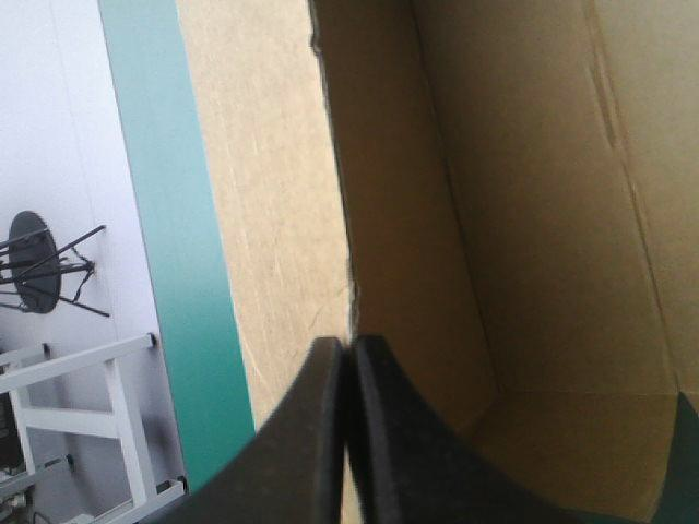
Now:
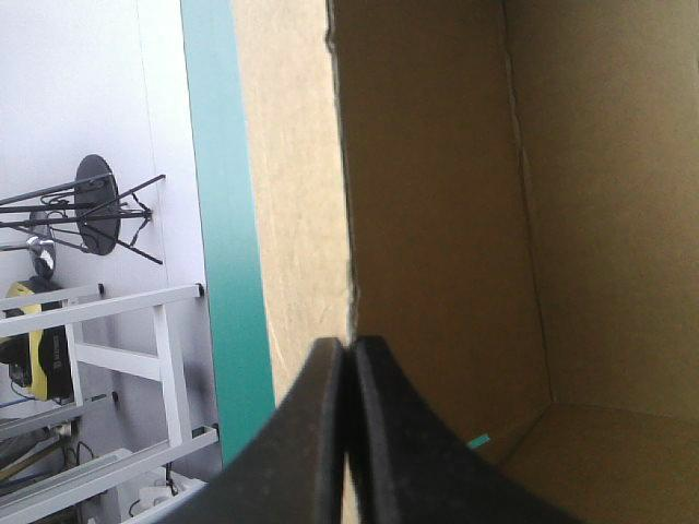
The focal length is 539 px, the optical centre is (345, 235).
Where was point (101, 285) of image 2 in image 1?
[45, 345]
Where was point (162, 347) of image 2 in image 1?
[117, 403]
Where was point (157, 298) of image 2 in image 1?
[108, 353]
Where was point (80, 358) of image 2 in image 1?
[29, 424]
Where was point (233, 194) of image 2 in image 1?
[181, 249]
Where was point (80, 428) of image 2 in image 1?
[34, 498]
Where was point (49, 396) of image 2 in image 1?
[0, 467]
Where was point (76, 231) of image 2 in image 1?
[14, 292]
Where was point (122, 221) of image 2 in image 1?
[63, 276]
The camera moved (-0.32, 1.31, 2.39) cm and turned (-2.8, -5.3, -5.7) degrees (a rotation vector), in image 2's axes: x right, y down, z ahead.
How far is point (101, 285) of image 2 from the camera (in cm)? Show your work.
In image 1: (45, 345)
Lens distortion: small
Without the rotation = (45, 345) rotated by (2.8, 5.3, 5.7) degrees = (102, 287)
Disparity in y = 287 − 285 = 2 px, too small to triangulate
Depth by eye ≈ 282.0 cm
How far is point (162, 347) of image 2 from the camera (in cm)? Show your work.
In image 1: (117, 403)
Lens distortion: small
Without the rotation = (117, 403) rotated by (2.8, 5.3, 5.7) degrees = (163, 349)
Disparity in y = 349 − 347 = 2 px, too small to triangulate
Depth by eye ≈ 205.0 cm
